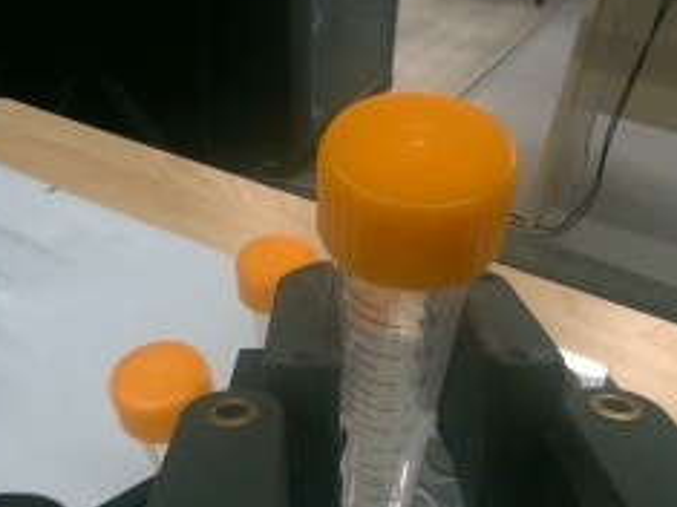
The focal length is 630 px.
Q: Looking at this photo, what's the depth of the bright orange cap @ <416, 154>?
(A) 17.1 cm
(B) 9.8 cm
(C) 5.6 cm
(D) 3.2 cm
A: C
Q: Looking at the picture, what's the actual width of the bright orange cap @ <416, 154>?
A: 1.7 cm.
